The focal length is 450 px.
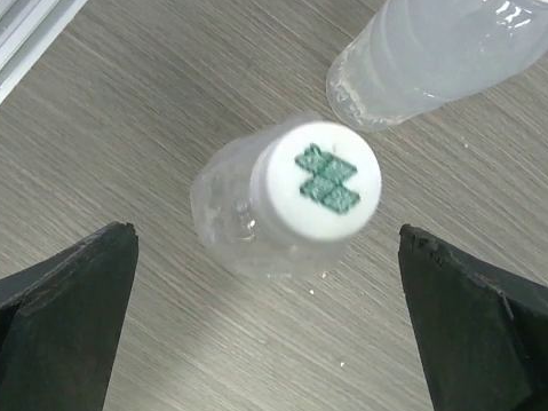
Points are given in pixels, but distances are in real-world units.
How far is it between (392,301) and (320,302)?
5.4 centimetres

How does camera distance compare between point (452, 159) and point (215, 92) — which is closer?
point (215, 92)

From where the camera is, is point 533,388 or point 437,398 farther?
point 437,398

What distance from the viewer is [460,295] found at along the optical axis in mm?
103

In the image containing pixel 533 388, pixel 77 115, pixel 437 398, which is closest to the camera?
pixel 533 388

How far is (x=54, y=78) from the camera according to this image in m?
0.30

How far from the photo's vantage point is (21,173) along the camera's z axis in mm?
293

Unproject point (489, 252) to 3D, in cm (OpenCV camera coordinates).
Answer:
(16.4, 3.6, 34.1)

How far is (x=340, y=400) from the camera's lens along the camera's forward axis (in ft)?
1.06

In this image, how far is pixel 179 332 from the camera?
306 millimetres

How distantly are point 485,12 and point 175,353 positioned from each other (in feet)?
0.87

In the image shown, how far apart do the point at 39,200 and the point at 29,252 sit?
0.111 ft

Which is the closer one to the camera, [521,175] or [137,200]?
[137,200]

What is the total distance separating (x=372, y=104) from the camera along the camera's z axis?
267mm

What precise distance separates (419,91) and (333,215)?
0.14 metres

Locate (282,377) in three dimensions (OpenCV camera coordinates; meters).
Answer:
(0.006, 0.118, 0.316)

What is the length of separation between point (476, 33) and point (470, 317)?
0.12 metres

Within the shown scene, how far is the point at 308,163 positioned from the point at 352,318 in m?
0.24

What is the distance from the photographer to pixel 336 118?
1.064ft

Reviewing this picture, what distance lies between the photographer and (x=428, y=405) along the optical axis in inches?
13.06

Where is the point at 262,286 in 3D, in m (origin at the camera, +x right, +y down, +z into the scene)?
(-0.008, 0.056, 0.315)

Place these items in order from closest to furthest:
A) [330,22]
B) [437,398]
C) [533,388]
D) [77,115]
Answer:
[533,388]
[437,398]
[77,115]
[330,22]

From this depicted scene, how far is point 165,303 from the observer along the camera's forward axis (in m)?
0.30
